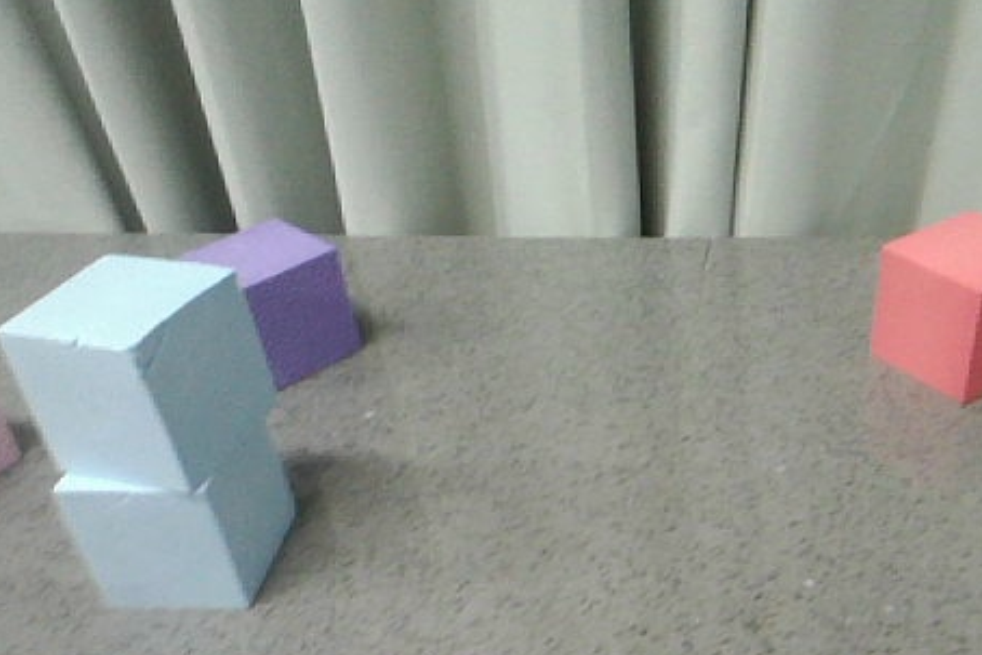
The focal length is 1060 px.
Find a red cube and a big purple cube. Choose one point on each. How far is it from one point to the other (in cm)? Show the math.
Red cube: pixel (970, 290), depth ≈ 47.1 cm
Big purple cube: pixel (288, 269), depth ≈ 53.1 cm
Gap across the image ≈ 31.8 cm
Depth gap = 53.1 - 47.1 = 6.0 cm
Total distance = sqrt(gap across the image^2 + depth gap^2) = sqrt(31.8^2 + 6.0^2) = 32.4 cm
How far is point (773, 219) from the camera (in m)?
0.652
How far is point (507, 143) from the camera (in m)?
0.664
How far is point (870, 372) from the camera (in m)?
0.529
